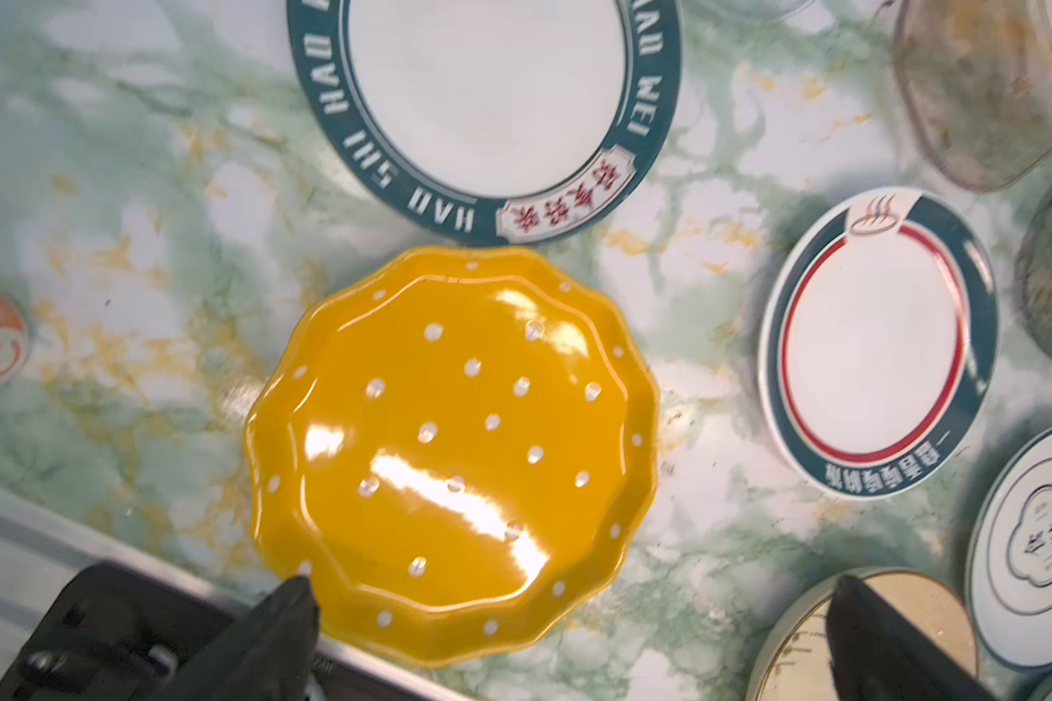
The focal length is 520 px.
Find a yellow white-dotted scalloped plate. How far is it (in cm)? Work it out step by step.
Location: (451, 426)
Edge pixels: (449, 663), (453, 250)
Apparent size = √((453 − 449)² + (663 − 250)²) = 413 px
True size ≈ 19.9 cm
Depth = focal length × true size / apparent size = 520 × 19.9 / 413 = 25.1 cm
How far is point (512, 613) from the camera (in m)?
0.285
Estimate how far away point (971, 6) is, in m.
0.334
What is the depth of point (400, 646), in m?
0.265
